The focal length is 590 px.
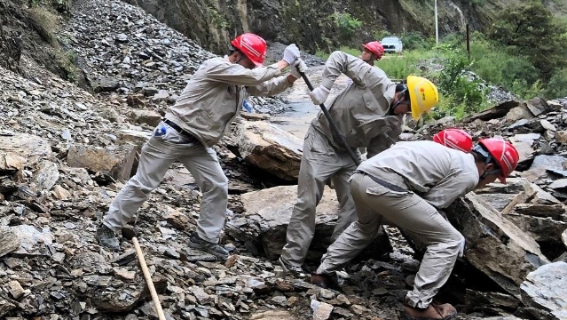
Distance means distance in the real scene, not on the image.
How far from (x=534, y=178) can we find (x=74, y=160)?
5681 mm

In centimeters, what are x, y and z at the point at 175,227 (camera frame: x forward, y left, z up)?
(545, 99, -61)

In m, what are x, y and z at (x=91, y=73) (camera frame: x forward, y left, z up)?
(12.33, 3.98, 1.79)

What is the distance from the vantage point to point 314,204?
4.84m

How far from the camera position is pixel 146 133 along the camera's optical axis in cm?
783

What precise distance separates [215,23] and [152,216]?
1834cm

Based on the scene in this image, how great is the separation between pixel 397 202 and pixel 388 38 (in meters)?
31.7

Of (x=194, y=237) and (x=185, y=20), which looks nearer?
(x=194, y=237)

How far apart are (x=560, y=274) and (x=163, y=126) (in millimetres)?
2979

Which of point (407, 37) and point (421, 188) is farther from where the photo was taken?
point (407, 37)

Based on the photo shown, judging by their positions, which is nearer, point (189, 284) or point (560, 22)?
point (189, 284)

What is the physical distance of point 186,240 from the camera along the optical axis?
5.20 meters

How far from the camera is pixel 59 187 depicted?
16.9 ft

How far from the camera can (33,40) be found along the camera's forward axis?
1103 centimetres

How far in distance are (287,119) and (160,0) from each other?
823cm

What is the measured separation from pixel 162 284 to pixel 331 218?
192cm

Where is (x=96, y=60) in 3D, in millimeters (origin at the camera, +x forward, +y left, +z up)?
(13234, 4170, 2223)

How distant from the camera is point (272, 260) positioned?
17.1 feet

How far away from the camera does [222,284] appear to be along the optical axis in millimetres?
4324

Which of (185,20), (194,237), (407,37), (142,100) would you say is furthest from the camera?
(407,37)

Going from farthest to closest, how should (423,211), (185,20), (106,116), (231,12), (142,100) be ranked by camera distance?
(231,12), (185,20), (142,100), (106,116), (423,211)

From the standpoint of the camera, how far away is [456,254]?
4133 mm

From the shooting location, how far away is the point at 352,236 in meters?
4.57
